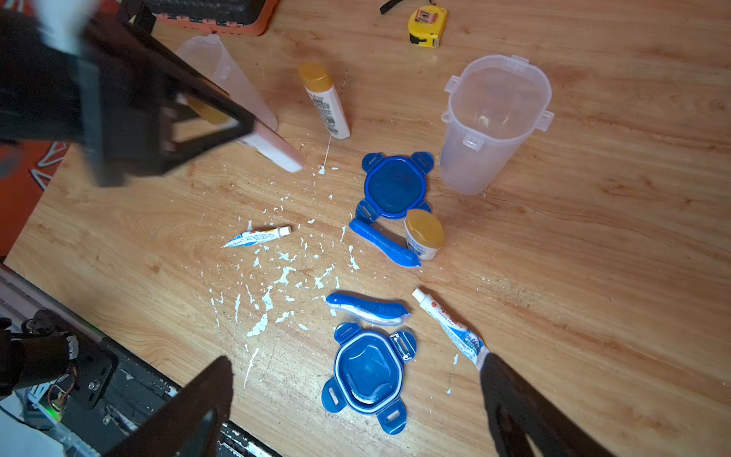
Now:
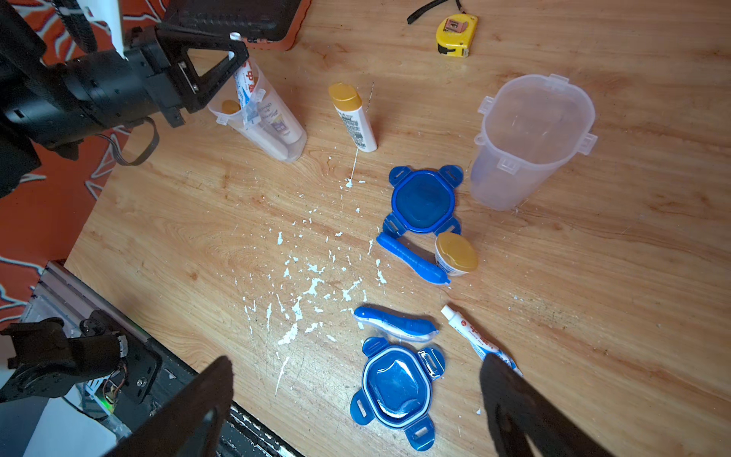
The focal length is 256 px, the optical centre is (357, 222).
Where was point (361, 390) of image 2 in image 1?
[333, 377]
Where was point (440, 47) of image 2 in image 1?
[412, 37]
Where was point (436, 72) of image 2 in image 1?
[408, 62]
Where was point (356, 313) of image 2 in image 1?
[329, 300]
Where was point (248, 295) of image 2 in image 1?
[215, 286]
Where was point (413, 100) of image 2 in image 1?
[386, 88]
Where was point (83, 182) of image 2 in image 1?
[28, 171]
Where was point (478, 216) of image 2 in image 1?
[448, 201]
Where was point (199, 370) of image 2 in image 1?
[161, 368]
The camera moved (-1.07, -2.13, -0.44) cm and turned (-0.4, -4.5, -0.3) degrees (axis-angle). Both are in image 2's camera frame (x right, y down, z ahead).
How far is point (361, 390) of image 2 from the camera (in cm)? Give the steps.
In image 1: (333, 377)
Lens distortion: small, but non-square pixels can throw off triangulation
Depth by eye ~ 32.6 cm
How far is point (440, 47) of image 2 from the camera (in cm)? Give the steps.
In image 1: (412, 37)
Lens distortion: small, but non-square pixels can throw off triangulation
Depth by eye ~ 39.9 cm
